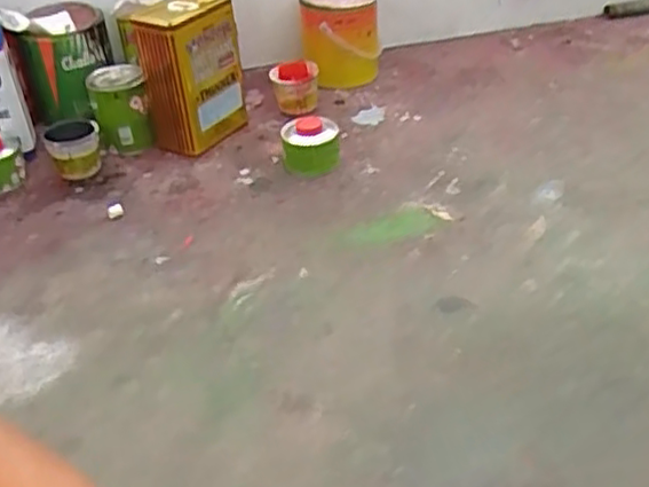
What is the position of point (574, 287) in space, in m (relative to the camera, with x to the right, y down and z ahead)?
(0.340, 0.059, 1.029)

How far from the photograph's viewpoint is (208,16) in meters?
1.343

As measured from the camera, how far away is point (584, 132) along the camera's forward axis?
1366mm

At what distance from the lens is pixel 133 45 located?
144.2cm

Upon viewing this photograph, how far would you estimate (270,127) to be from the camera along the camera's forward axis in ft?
4.811

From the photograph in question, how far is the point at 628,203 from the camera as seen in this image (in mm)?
1178

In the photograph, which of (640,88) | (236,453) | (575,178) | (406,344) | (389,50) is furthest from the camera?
(389,50)

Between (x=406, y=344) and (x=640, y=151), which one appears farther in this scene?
(x=640, y=151)

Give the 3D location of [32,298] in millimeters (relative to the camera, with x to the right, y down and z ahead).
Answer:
(-406, 77, 1061)

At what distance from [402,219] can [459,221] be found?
9.1cm

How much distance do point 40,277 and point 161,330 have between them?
0.732ft

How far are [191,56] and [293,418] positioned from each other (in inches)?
27.03

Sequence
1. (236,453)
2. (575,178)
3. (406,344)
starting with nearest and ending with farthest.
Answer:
(236,453)
(406,344)
(575,178)

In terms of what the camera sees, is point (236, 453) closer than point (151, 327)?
Yes

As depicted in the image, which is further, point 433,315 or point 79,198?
point 79,198

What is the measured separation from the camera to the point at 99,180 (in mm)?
1320

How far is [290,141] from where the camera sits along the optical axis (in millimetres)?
1287

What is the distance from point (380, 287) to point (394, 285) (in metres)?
0.019

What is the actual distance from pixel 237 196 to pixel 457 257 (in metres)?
0.388

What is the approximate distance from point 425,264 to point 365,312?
136mm

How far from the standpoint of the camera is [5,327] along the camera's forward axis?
3.358 feet

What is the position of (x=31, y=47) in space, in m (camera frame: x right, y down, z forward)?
(-0.530, -0.354, 1.384)

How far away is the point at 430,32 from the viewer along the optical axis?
1758mm
